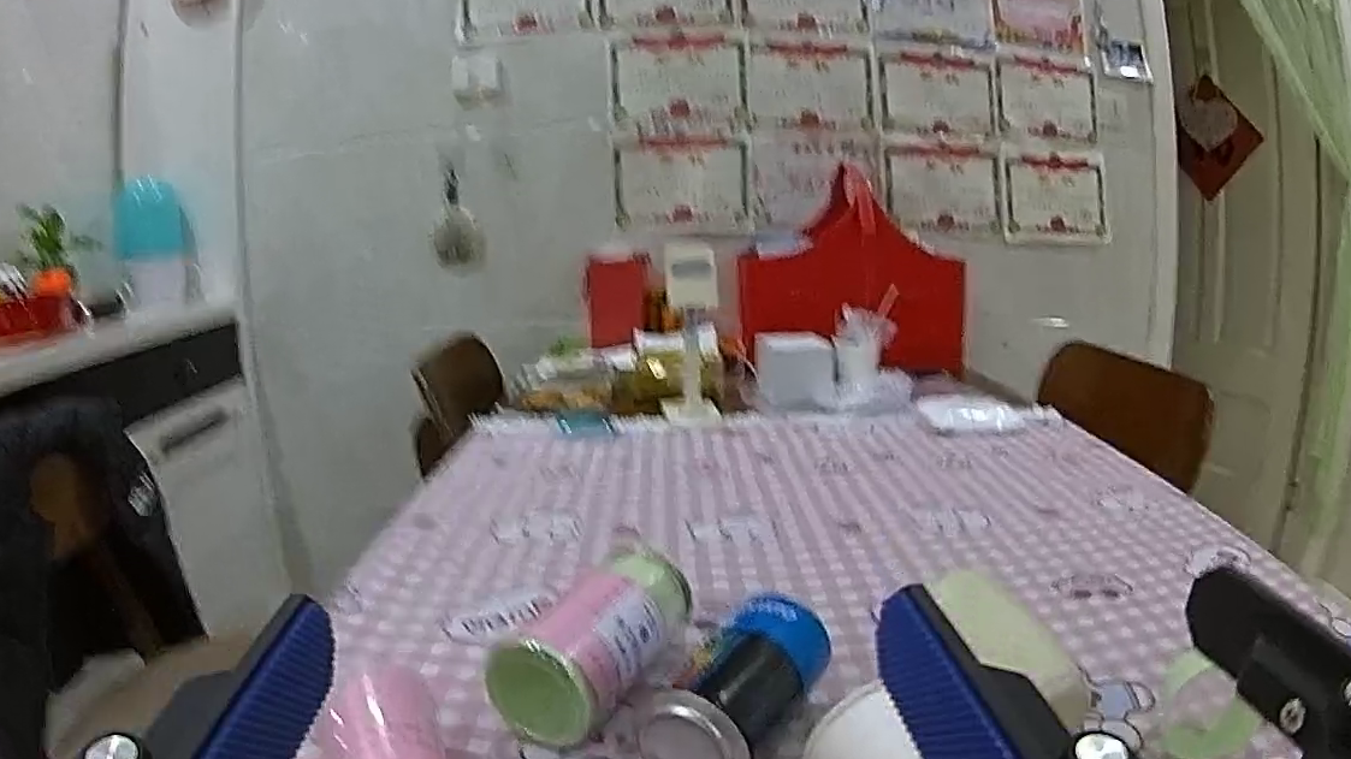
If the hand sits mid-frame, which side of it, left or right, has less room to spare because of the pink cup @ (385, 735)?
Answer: Left.
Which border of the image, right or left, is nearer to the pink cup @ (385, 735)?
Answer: Left.
